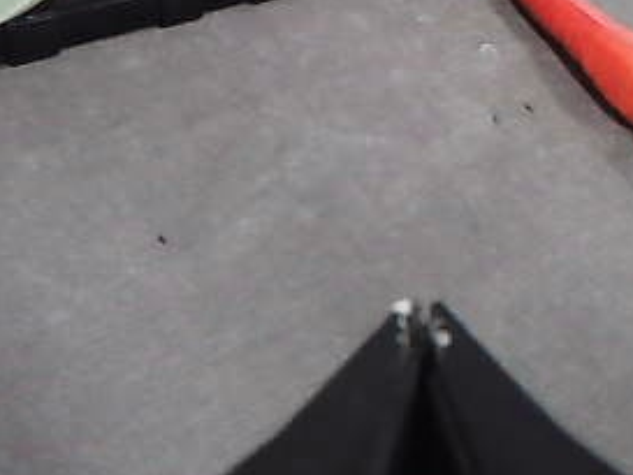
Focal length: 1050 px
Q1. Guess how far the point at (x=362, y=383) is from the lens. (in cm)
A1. 10.9 cm

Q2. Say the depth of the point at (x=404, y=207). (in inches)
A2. 19.2 in

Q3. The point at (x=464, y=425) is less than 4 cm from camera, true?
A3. no

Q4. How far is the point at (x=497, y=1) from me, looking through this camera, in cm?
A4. 60.7 cm

